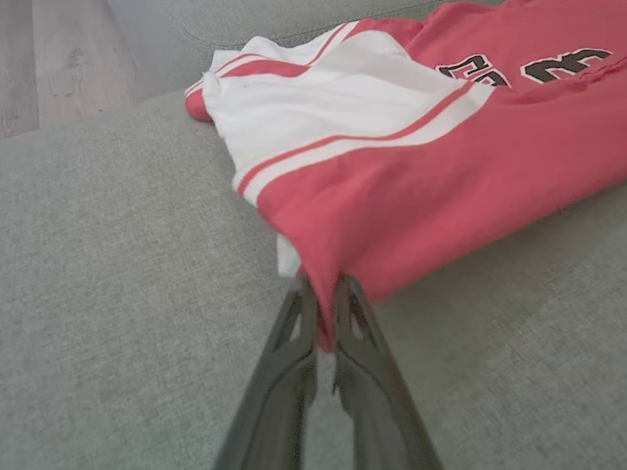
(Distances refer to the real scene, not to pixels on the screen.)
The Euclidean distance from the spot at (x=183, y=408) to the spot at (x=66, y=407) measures 4cm.
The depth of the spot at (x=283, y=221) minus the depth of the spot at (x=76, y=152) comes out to -13cm.
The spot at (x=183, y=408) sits 13cm from the camera.
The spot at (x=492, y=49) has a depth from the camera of 28cm.
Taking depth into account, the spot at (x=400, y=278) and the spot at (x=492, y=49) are 23cm apart.
